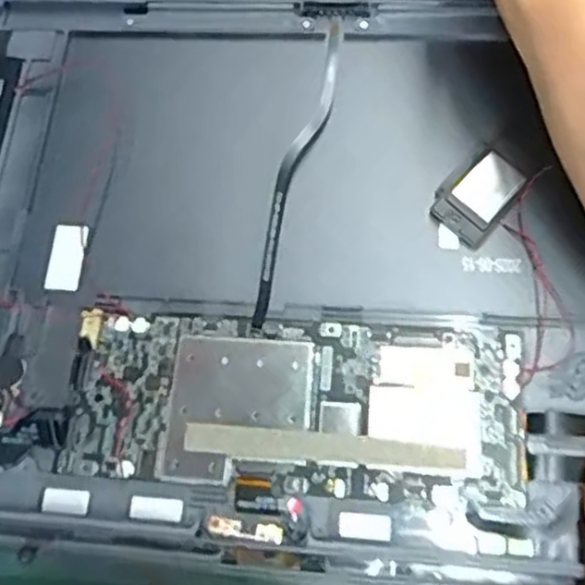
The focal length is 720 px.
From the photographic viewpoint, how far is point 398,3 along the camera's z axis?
0.226m

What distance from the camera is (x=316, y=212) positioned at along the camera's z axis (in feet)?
0.724

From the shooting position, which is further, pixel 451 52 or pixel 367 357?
pixel 451 52

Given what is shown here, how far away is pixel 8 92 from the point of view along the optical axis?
0.237m

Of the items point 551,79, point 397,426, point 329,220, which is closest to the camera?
point 551,79

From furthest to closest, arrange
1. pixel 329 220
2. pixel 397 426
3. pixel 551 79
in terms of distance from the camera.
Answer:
pixel 329 220, pixel 397 426, pixel 551 79

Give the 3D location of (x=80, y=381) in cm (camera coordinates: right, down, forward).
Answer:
(-5.9, 2.4, 21.0)

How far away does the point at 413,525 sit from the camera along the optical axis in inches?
7.52

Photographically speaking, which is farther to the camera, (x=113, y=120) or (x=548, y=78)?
(x=113, y=120)

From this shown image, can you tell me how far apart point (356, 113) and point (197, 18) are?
6.4 centimetres

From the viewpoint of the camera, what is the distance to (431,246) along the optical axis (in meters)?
0.211

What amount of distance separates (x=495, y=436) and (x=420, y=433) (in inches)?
0.78

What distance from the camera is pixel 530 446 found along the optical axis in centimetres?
19.0

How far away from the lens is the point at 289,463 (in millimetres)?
197

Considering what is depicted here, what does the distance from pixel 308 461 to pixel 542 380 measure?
6.6 cm

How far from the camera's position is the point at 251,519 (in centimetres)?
19.4

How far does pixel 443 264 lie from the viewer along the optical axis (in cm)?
20.8

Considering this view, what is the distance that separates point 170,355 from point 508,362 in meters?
0.093

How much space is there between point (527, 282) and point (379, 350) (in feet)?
0.153

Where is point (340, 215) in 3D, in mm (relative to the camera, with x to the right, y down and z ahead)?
(15, -24, 220)

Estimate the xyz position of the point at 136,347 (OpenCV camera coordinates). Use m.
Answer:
(-0.044, 0.015, 0.211)

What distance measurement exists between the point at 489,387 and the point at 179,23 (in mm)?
154
